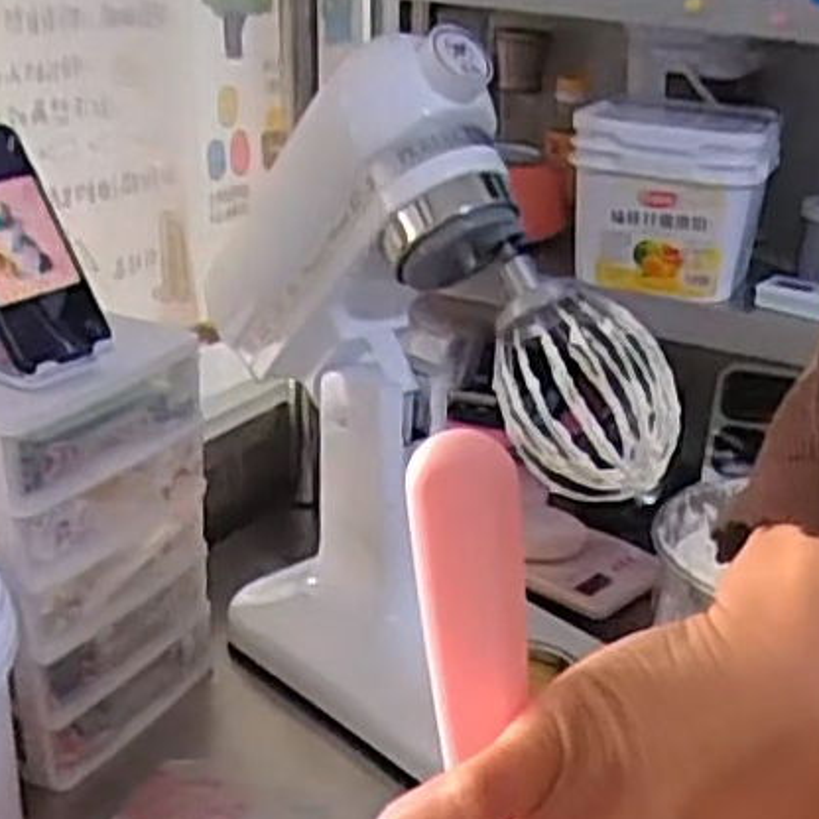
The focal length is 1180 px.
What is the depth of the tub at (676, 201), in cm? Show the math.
Edges: (572, 159), (779, 159)
Actual size ≈ 18.2 cm
Size in pixels = 779 − 572 = 207 px
Distance = focal length × actual size / size in pixels = 1180 × 18.2 / 207 = 103.7 cm
